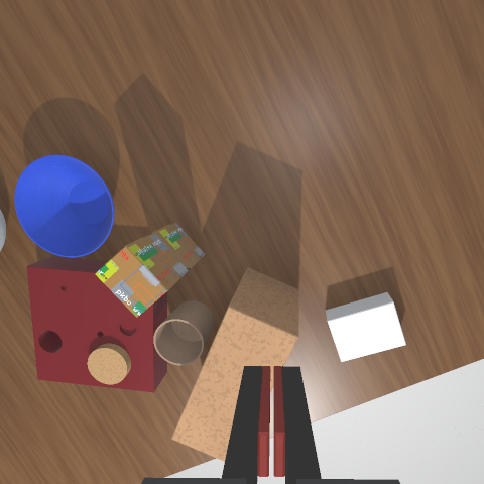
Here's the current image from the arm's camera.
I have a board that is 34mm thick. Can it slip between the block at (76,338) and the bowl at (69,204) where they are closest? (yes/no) No.
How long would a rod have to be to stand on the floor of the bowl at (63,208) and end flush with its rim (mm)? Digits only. 42
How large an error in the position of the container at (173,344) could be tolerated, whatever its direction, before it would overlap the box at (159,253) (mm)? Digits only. 30
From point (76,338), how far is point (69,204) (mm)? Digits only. 146
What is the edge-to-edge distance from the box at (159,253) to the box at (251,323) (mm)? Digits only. 49
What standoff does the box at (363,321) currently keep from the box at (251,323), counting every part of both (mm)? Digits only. 36
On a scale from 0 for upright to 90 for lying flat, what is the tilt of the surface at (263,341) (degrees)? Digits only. 90
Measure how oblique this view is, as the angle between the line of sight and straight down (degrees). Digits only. 16
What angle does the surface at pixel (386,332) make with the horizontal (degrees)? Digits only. 0
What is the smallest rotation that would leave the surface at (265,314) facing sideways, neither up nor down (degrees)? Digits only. 0
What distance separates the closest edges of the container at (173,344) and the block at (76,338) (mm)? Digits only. 6
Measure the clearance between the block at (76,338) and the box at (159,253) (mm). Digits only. 7
